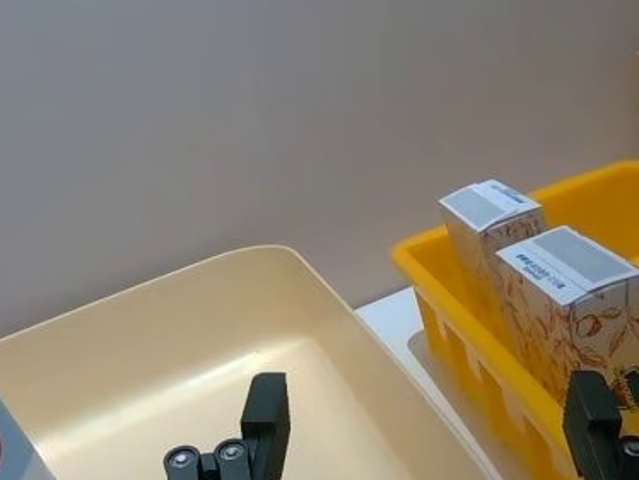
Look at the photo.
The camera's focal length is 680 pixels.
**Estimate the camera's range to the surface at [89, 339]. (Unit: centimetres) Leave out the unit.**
45.8

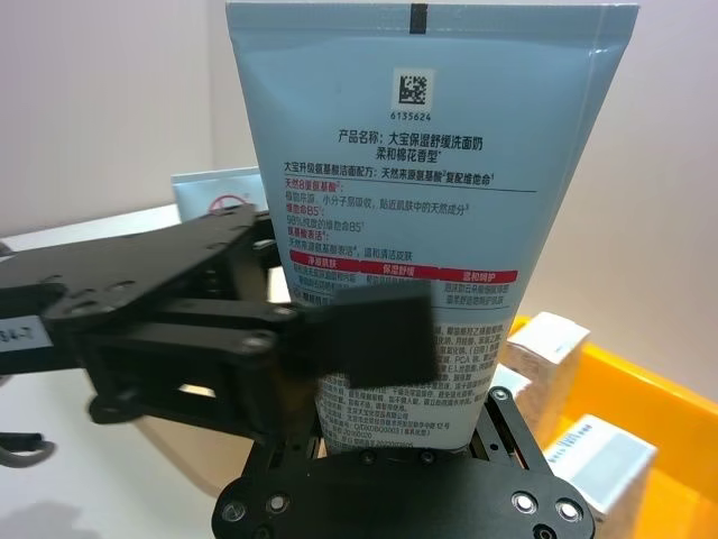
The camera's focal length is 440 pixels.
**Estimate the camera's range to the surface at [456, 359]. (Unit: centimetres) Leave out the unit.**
11.5

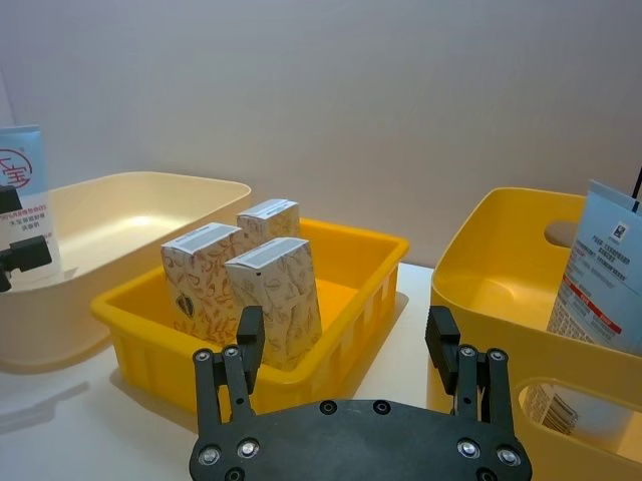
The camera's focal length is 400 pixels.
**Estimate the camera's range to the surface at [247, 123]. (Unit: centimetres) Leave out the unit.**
54.9

